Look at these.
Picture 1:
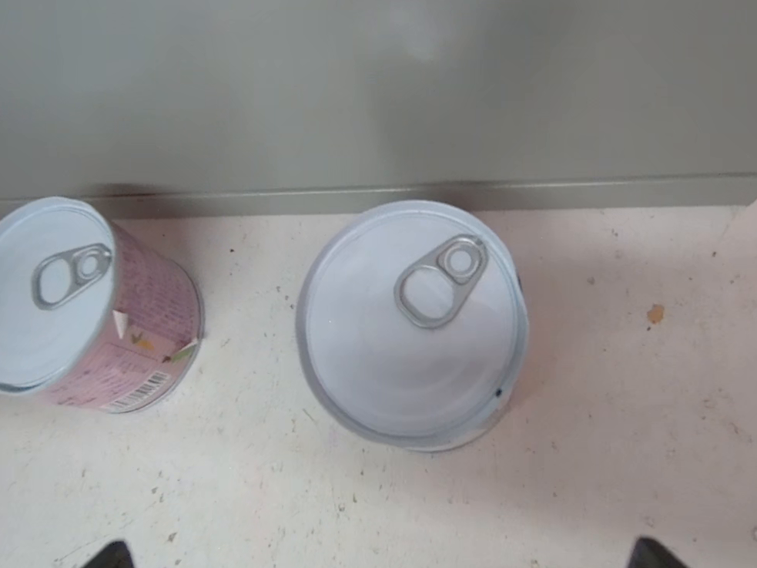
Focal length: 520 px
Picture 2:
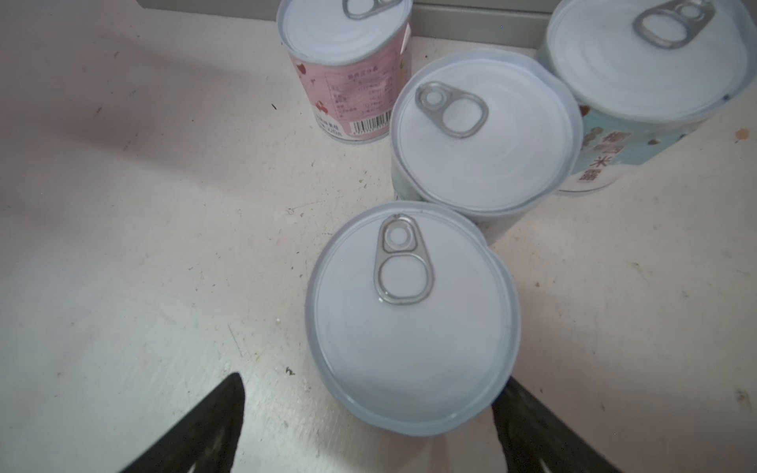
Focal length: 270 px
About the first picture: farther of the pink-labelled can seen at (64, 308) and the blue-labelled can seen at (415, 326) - The pink-labelled can
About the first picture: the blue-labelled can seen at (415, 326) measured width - 7.5 cm
